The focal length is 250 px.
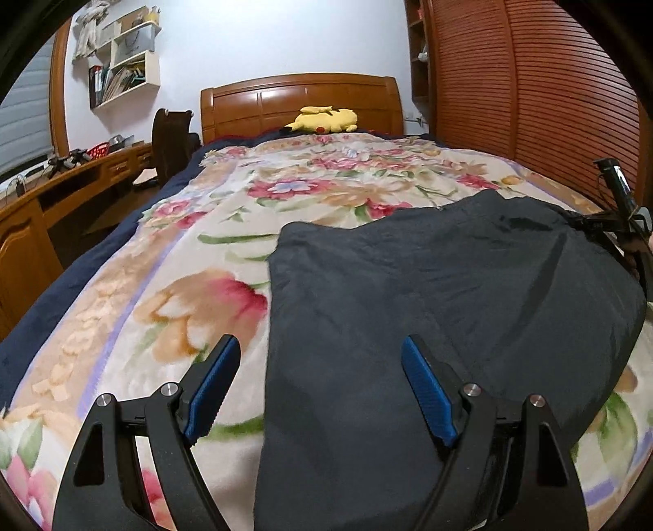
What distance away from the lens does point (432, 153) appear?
38.49 inches

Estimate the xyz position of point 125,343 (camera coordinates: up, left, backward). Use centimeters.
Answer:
(-7.0, 19.7, -19.2)

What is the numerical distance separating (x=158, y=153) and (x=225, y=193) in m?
0.640

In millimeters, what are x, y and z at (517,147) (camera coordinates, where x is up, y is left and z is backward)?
(597, -925, -792)

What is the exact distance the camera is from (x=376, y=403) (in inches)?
6.59

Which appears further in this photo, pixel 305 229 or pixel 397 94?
pixel 397 94

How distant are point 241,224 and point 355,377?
1.029 ft

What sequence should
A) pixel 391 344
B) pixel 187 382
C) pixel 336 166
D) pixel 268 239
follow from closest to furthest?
pixel 187 382
pixel 391 344
pixel 268 239
pixel 336 166

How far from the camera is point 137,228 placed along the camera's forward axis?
0.471m

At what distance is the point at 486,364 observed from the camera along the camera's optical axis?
175 mm

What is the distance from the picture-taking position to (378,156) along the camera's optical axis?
0.911 metres

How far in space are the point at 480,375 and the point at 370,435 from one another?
0.346 feet

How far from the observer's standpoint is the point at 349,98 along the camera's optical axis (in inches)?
58.10

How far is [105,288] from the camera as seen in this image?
0.275 metres

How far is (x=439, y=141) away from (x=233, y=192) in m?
1.415

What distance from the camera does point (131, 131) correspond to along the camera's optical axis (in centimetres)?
131.0

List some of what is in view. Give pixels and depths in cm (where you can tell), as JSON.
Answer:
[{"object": "wooden desk", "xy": [61, 196]}, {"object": "dark chair", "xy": [169, 139], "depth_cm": 90.5}, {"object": "floral bedspread", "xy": [196, 262], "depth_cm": 31.3}, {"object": "wooden headboard", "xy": [302, 98], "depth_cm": 143.3}, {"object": "slatted wooden wardrobe", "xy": [531, 94]}, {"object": "yellow plush toy", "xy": [327, 119], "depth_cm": 139.2}]

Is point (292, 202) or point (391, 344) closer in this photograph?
point (391, 344)
